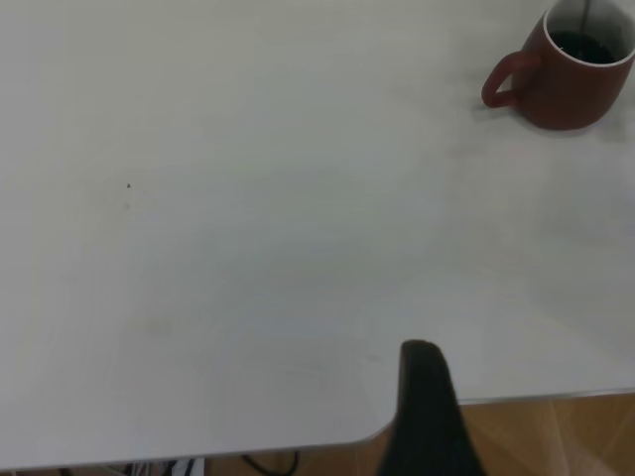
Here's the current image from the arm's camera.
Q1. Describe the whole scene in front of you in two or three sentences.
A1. A mostly bare, pale tabletop with a few small marks fills most of the view, with a dark red mug near one corner holding something thin that sticks up. A blurry dark shape, probably part of the gripper, reaches in from the bottom edge. Below the table's edge, a brown floor and a dark cable can be seen.

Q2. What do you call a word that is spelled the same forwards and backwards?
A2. A palindrome

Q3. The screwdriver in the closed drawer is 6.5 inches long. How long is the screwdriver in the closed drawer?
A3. 6.5 inches

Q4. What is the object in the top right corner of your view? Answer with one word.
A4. Cup

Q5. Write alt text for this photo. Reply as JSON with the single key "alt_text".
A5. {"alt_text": "A dark red mug on a mostly empty white table, with a blurry dark shape at the bottom edge and a brown floor below."}

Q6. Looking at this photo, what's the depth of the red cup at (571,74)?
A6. The red cup at (571,74) sits about 51.8 cm away.

